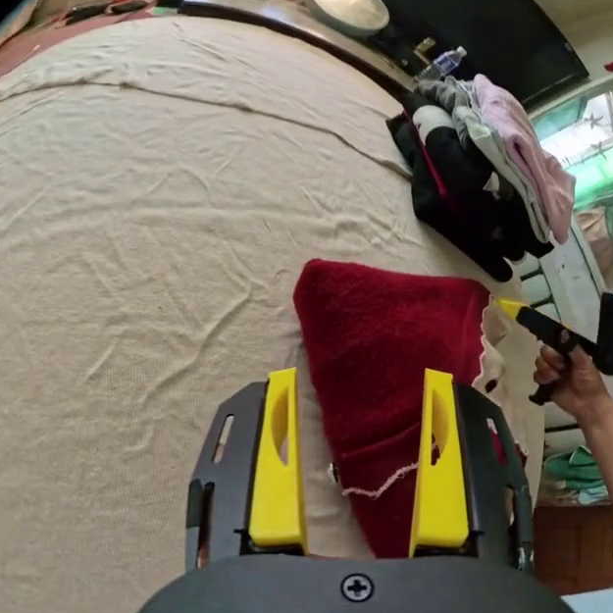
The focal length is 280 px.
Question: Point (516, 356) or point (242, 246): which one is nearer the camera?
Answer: point (242, 246)

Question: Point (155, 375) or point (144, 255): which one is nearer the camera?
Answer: point (155, 375)

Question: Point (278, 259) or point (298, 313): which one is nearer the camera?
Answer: point (298, 313)

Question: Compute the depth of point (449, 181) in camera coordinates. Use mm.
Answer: 413

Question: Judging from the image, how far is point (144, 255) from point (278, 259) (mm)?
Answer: 125

